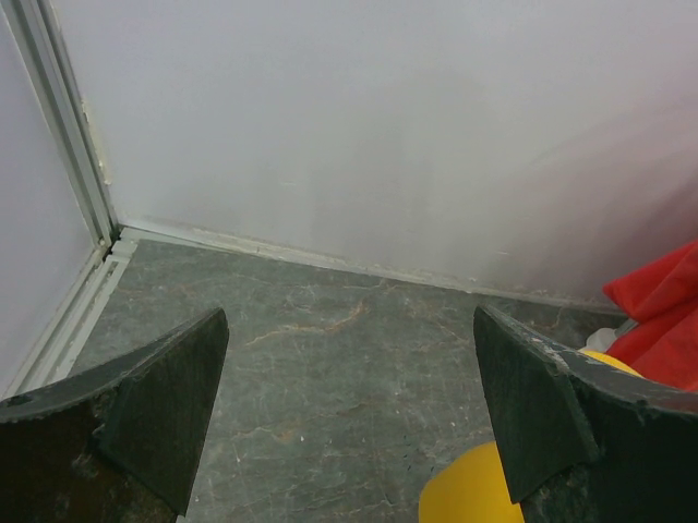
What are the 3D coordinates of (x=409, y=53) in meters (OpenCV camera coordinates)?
(0.056, -0.214, 0.438)

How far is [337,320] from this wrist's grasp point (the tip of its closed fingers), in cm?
46.2

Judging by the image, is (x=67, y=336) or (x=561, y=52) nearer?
(x=561, y=52)

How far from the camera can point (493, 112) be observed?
0.476m

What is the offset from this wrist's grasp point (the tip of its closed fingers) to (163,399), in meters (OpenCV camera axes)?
(-0.042, 0.013, -0.052)

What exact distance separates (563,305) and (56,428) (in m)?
0.754

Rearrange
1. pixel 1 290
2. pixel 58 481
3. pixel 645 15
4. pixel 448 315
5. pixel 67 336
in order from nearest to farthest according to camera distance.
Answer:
1. pixel 58 481
2. pixel 645 15
3. pixel 1 290
4. pixel 67 336
5. pixel 448 315

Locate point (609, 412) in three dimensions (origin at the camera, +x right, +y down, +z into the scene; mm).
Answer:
(42, 25, 70)

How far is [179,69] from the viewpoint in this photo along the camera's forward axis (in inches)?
18.68

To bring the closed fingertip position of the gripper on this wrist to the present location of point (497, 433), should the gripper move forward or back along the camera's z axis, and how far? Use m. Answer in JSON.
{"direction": "back", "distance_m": 0.025}

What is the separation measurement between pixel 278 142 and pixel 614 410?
511 mm

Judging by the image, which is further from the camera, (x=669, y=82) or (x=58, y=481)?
(x=669, y=82)

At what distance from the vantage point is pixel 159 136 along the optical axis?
54.2 cm

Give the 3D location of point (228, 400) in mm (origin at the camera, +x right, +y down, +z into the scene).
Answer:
(-151, 166, 503)

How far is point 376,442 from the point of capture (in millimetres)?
502

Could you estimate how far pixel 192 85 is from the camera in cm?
48.7

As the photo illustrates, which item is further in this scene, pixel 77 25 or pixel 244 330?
pixel 244 330

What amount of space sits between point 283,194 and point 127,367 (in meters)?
0.513

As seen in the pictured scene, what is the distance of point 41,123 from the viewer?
49.1 cm

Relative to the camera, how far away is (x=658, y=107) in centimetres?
45.7

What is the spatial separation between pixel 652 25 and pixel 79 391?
0.526 m

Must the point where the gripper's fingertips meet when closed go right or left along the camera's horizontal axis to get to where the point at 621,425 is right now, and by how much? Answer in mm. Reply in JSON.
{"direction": "right", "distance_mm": 45}

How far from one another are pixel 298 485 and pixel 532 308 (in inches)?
17.84

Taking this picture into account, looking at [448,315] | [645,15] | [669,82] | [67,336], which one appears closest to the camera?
[645,15]

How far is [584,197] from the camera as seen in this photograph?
1.795 feet

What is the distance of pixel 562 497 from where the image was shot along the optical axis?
8.7 cm

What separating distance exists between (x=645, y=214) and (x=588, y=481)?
1.973 ft
